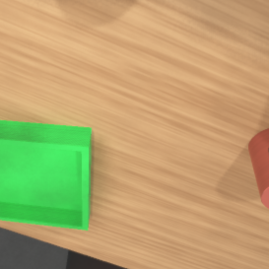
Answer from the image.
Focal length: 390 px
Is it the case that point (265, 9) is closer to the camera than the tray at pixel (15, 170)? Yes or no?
Yes
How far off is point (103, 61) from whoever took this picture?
Roughly 27.9 centimetres
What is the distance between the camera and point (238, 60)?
Roughly 27.8 centimetres
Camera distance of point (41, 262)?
Roughly 205.1 centimetres
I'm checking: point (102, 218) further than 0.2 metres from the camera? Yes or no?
Yes
